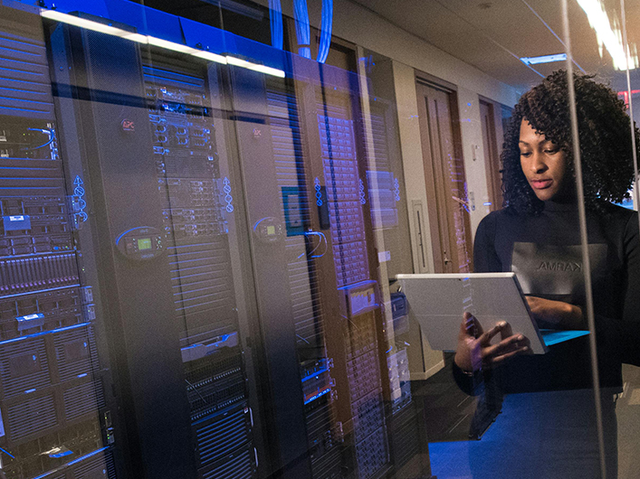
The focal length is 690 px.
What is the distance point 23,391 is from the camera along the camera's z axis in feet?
1.75

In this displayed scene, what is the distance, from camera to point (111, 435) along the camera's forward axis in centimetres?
56

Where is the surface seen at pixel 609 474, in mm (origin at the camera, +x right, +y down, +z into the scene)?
(308, 250, 690)

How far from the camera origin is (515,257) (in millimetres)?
505

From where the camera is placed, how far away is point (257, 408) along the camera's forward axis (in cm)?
48

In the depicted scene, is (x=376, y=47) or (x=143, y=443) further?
(x=143, y=443)

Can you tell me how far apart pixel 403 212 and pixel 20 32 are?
0.97 ft

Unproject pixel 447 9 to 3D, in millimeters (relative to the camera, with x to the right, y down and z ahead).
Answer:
(79, -142, 414)

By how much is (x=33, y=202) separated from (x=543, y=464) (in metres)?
0.42

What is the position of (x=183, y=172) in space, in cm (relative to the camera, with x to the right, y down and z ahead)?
(-8, -4, 45)

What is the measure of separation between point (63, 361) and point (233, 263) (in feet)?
0.63

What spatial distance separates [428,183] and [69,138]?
0.25m

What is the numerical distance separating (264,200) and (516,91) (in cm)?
30

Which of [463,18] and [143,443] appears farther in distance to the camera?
[143,443]

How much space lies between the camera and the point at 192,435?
545 mm

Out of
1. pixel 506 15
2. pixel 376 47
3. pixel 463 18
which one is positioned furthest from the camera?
pixel 506 15

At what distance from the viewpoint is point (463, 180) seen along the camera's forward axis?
0.43 metres

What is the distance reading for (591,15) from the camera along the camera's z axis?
844 millimetres

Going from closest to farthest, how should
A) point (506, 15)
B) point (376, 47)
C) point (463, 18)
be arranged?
1. point (376, 47)
2. point (463, 18)
3. point (506, 15)

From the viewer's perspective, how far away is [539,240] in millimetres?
544

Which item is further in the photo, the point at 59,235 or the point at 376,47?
the point at 59,235

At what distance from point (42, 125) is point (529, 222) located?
0.36 m

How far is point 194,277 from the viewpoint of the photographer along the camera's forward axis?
49cm
